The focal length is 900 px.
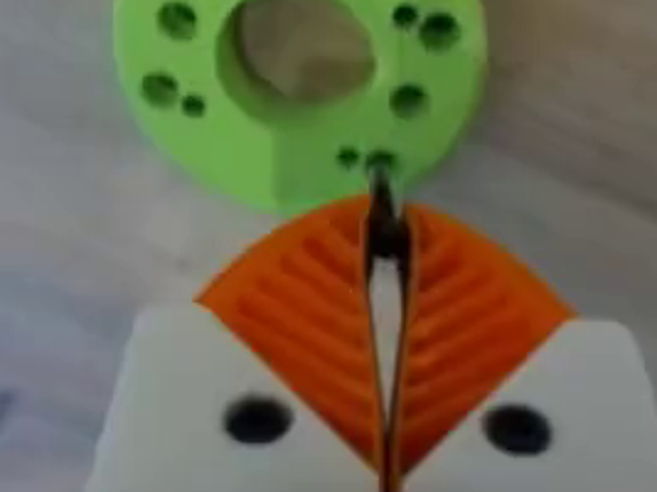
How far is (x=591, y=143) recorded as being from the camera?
235mm

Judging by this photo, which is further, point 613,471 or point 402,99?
point 402,99

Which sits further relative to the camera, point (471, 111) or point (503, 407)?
point (471, 111)

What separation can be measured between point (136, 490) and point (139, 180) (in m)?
0.15

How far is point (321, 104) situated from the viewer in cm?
22.8

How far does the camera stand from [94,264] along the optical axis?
0.28 meters

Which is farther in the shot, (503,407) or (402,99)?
(402,99)

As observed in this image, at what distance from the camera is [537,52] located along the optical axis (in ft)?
0.73

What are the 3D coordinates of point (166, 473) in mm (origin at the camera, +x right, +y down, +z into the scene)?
(-22, 31, 125)

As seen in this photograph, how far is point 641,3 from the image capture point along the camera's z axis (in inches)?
8.31

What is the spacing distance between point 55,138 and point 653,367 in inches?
7.44

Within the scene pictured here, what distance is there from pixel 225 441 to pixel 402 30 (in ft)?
0.36

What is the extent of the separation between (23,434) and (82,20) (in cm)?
16.0

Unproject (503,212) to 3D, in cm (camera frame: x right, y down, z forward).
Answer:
(4.9, -0.9, 25.0)

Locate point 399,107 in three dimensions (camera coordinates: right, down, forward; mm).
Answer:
(17, -34, 216)

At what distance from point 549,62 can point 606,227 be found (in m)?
0.05

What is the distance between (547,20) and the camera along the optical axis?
8.51 inches

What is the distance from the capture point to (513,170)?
24.2 centimetres

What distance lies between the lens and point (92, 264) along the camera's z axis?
10.90 inches

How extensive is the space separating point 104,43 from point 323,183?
0.07 metres

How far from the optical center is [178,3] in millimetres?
207
